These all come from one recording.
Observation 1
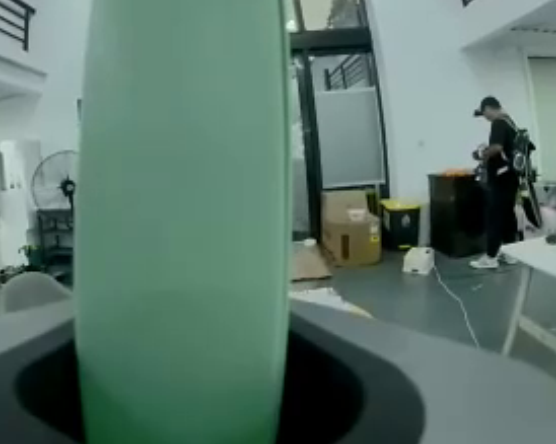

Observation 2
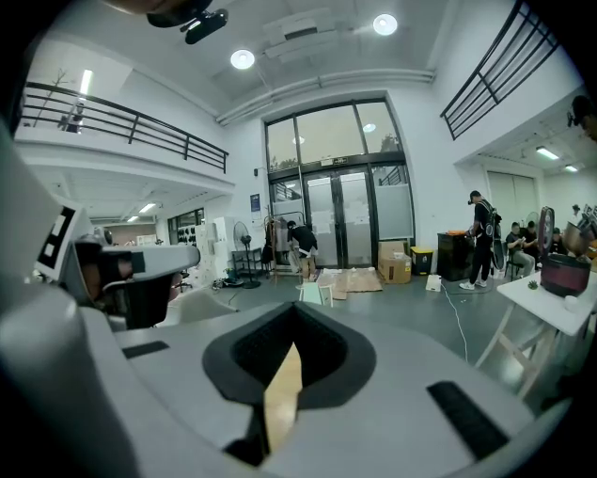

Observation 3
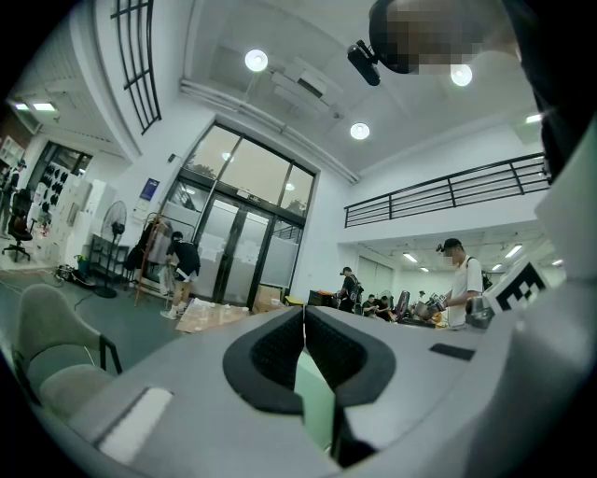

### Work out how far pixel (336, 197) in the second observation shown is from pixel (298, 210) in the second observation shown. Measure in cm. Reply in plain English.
I'd say 97.9 cm.

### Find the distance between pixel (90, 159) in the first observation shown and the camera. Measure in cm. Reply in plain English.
I'd say 8.0 cm.

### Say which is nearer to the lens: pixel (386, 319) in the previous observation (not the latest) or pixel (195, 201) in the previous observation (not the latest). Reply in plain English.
Pixel (386, 319) in the previous observation (not the latest) is the nearer one.

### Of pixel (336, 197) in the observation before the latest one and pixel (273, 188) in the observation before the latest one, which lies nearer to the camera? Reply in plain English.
Pixel (336, 197) in the observation before the latest one is closer to the camera.

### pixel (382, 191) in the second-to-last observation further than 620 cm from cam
no

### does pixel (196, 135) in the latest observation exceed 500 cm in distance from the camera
no

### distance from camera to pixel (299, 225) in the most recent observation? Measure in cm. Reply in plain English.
The camera is 378.5 cm from pixel (299, 225) in the most recent observation.

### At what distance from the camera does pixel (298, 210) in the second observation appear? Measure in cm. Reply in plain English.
341.1 cm.

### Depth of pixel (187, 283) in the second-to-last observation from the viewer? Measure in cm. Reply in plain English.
Roughly 356.7 cm.

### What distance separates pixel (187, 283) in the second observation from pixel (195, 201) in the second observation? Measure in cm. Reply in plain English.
Around 261.9 cm.

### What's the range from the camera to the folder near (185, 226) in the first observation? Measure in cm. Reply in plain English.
Roughly 8.8 cm.

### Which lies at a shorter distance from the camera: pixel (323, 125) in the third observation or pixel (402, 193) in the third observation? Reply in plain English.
Going with pixel (402, 193) in the third observation.

